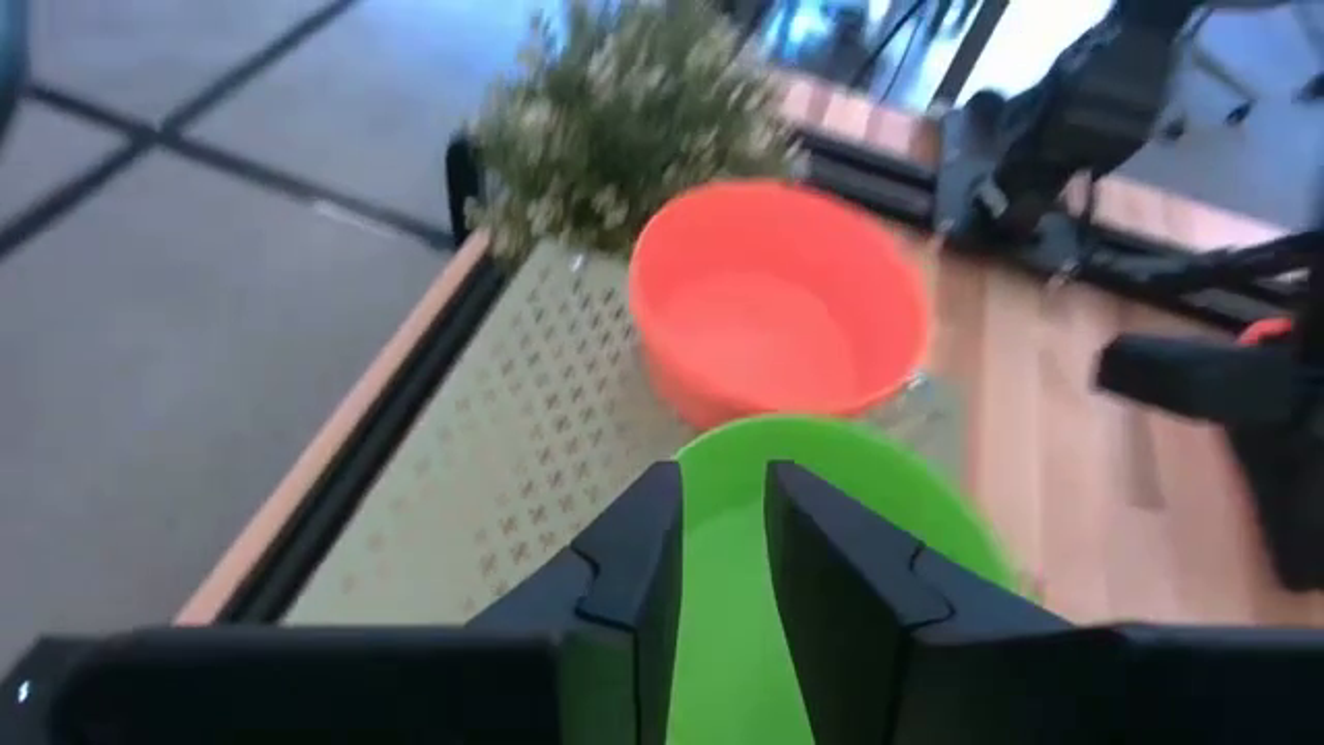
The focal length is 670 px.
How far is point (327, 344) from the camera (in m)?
1.257
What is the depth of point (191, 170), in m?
1.451
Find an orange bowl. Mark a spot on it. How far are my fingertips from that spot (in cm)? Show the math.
Where the fingertips would meet: at (728, 496), depth ≈ 11.0 cm
Orange bowl: at (778, 303), depth ≈ 30.5 cm
Ahead = object depth - fingertip depth = 30.5 - 11.0 = 19.5 cm
Right of the fingertips ≈ 4.1 cm
Down from the fingertips ≈ -5.3 cm
Distance = √(ahead² + right² + down²) = √(19.5² + 4.1² + (-5.3)²) = 20.6 cm
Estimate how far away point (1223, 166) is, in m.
2.054
